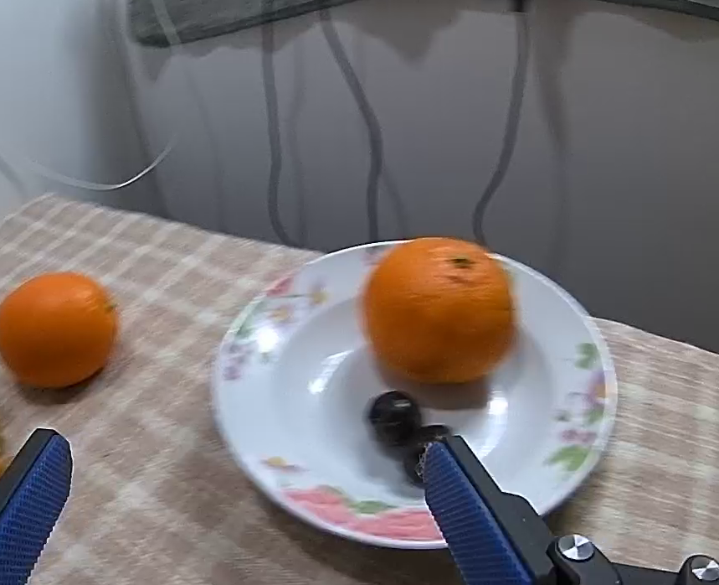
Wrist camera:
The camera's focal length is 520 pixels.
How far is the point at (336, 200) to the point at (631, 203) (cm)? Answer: 29.7 centimeters.
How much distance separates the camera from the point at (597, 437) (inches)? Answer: 7.2 inches.
